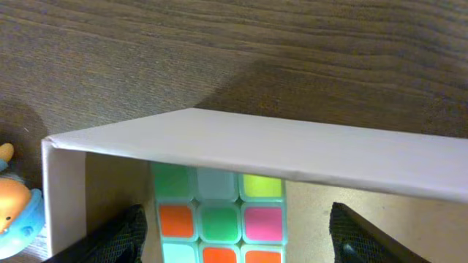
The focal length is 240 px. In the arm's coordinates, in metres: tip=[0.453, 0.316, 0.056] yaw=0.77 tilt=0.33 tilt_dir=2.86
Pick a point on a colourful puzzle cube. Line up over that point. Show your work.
Colourful puzzle cube: at (218, 216)
Going straight down, the gripper lands at: (234, 209)
Offset right in the image ~ -0.007 m
Offset up in the image ~ -0.004 m
Image right, in the arm's axes = (cos(yaw), sin(yaw)) = (cos(0.77), sin(0.77)) = (0.718, 0.696)
Image up, in the arm's axes = (-sin(yaw), cos(yaw)) = (-0.696, 0.718)
Move = offset right * image right + offset up * image up = -0.007 * (0.718, 0.696) + (-0.004) * (-0.696, 0.718) = (-0.002, -0.008) m
Goal = tip + move = (0.453, 0.316) + (-0.002, -0.008) = (0.451, 0.308) m
Distance to move = sqrt((-0.002)**2 + (-0.008)**2) = 0.008 m
Lined up before moving (within 0.02 m)? 0.008 < 0.02, so yes
